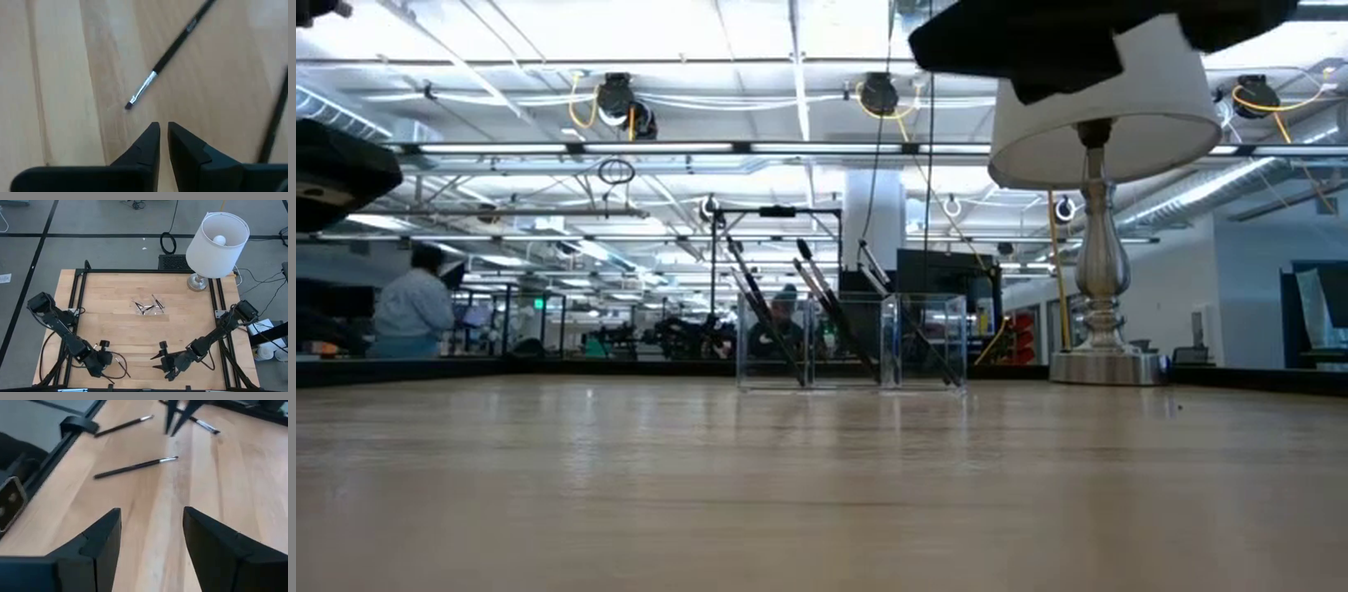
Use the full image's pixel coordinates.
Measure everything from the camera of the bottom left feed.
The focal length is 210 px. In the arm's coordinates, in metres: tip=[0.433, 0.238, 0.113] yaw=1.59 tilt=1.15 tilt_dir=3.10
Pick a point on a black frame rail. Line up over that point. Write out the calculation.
Black frame rail: at (64, 446)
Where the gripper would land: (127, 587)
Error right in the picture ≈ -0.102 m
Error up in the picture ≈ 0.192 m
Picture right, in the arm's axes = (cos(yaw), sin(yaw)) = (cos(1.59), sin(1.59)) = (-0.019, 1.000)
Picture up, in the arm's axes = (-sin(yaw), cos(yaw)) = (-1.000, -0.019)
Move = error right × picture right + error up × picture up = -0.102 × (-0.019, 1.000) + 0.192 × (-1.000, -0.019) = (-0.190, -0.106) m
Target = tip + move = (0.433, 0.238) + (-0.190, -0.106) = (0.243, 0.132) m
Distance to move = √((-0.190)² + (-0.106)²) = 0.218 m
Lined up to begin with (within 0.02 m)? 0.218 ≥ 0.02, so no
